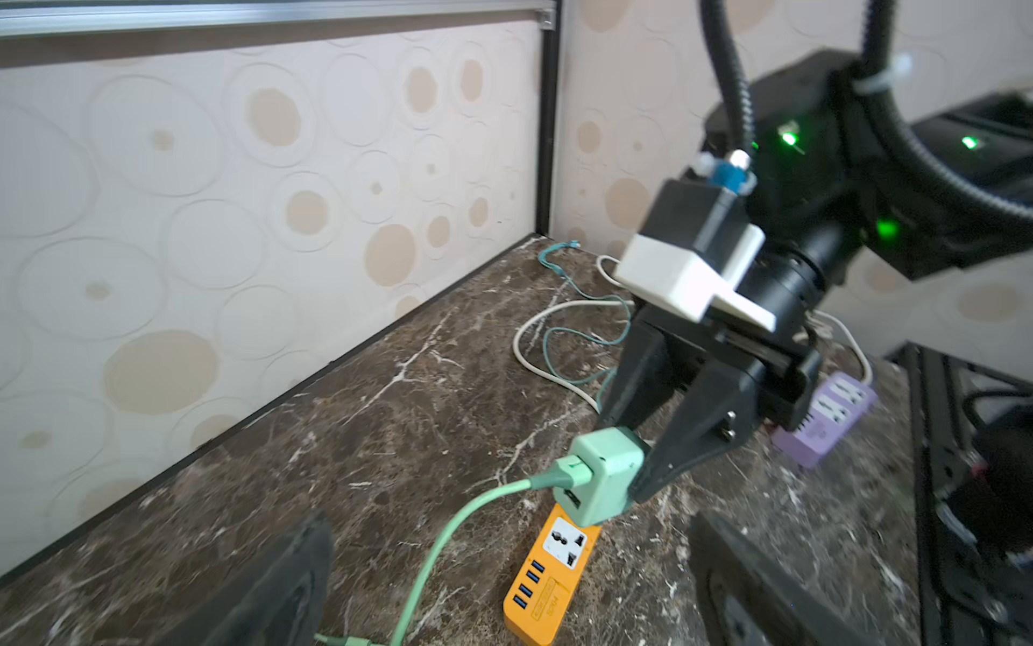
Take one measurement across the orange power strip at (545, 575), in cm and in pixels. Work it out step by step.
True span: about 5.0 cm
Edges: (523, 565), (575, 589)
Span in the image = sqrt((575 - 523)^2 + (589 - 565)^2) = 57 px
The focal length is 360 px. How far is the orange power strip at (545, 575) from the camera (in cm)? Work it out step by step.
Distance from the camera = focal length * true span / span in the image = 360 * 5.0 / 57 = 31.6 cm
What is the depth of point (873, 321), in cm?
61.0
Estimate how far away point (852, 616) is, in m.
0.332
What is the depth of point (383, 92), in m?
0.521
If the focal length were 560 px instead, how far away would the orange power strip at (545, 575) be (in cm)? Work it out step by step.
Distance from the camera = focal length * true span / span in the image = 560 * 5.0 / 57 = 49.1 cm
